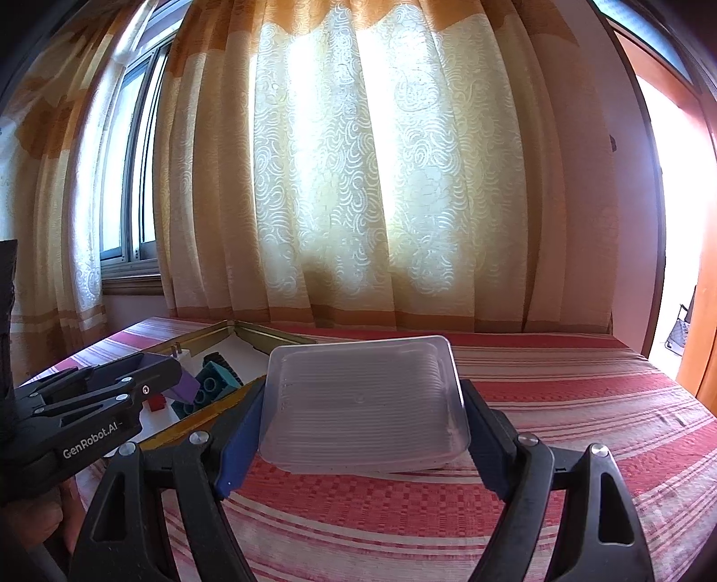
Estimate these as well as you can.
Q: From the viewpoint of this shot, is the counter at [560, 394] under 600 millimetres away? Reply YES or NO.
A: YES
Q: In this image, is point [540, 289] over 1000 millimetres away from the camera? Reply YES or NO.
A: NO
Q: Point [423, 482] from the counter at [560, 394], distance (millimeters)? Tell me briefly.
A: Close to 230 millimetres.
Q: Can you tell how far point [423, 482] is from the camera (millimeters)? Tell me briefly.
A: It's roughly 185 millimetres from the lens.
